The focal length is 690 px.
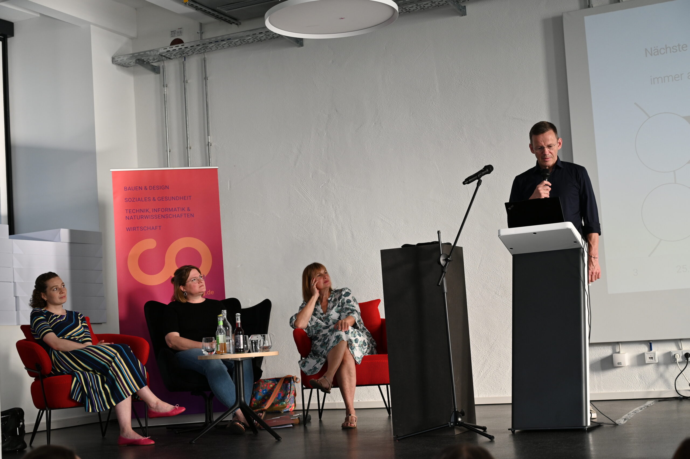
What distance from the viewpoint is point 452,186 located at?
18.6 feet

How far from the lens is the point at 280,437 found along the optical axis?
4.18 metres

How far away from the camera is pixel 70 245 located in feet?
19.2

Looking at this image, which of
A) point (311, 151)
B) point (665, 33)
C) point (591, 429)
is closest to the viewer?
point (591, 429)

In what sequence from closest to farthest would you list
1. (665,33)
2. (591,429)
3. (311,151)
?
1. (591,429)
2. (665,33)
3. (311,151)

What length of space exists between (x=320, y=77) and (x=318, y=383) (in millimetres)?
2844

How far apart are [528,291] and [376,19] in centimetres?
212

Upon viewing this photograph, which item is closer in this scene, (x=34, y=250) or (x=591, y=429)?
(x=591, y=429)

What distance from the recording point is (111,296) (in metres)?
6.38

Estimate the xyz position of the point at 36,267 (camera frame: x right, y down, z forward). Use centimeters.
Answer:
(-246, 30, 553)

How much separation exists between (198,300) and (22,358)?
125 centimetres

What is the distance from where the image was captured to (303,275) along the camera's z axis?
5.14m

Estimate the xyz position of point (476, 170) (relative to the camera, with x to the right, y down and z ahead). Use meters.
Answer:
(1.06, -0.48, 5.60)

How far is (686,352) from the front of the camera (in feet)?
16.1

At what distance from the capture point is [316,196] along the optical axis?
241 inches

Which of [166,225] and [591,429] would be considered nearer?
[591,429]

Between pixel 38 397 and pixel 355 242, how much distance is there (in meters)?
2.73

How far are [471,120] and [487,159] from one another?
1.16 ft

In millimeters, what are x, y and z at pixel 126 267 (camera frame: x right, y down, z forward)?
(-1781, 310, 5656)

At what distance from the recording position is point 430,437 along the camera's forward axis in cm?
372

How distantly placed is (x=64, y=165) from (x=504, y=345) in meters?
4.26

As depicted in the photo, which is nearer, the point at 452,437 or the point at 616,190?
the point at 452,437

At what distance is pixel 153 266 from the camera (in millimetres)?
5699
